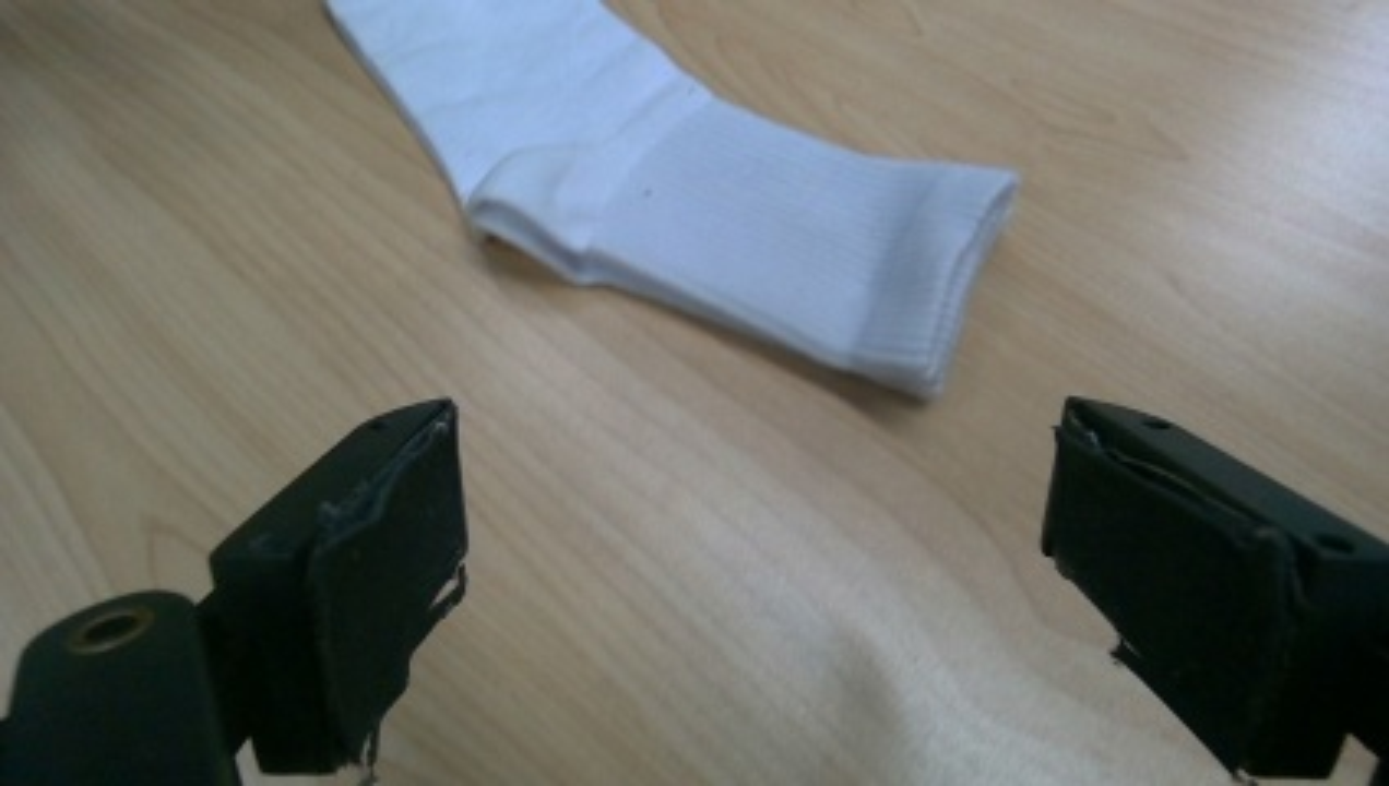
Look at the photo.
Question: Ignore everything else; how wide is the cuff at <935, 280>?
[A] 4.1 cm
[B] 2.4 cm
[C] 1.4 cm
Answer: [B] 2.4 cm

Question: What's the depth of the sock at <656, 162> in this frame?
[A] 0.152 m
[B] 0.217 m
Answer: [B] 0.217 m

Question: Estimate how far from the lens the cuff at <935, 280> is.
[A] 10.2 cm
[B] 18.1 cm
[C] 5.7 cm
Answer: [B] 18.1 cm

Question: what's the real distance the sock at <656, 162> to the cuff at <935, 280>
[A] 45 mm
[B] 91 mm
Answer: [B] 91 mm

